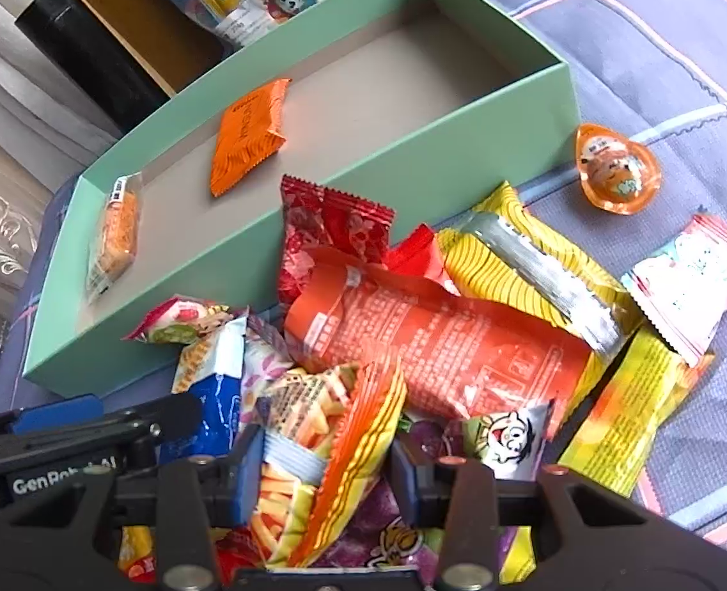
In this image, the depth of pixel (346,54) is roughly 375 mm.
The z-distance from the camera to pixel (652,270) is 144 mm.
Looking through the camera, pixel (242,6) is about 390 mm away.
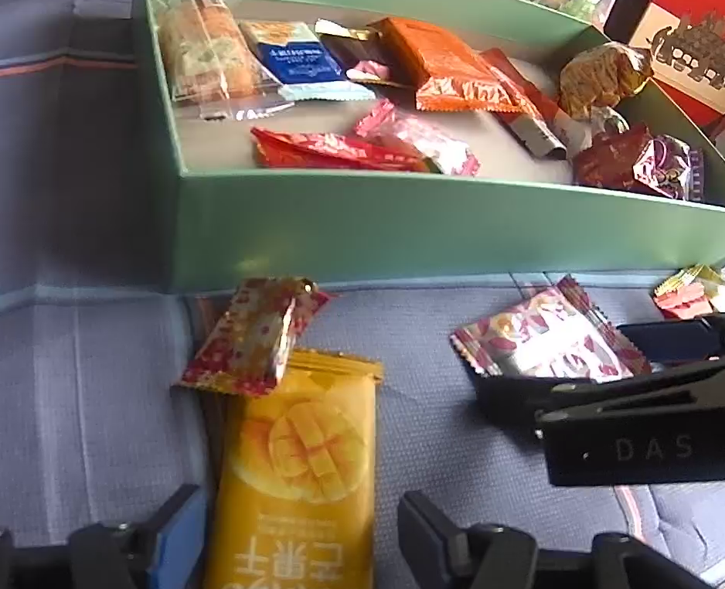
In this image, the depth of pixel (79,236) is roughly 197 mm.
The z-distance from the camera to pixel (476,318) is 238 mm.
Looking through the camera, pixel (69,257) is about 190 mm away.
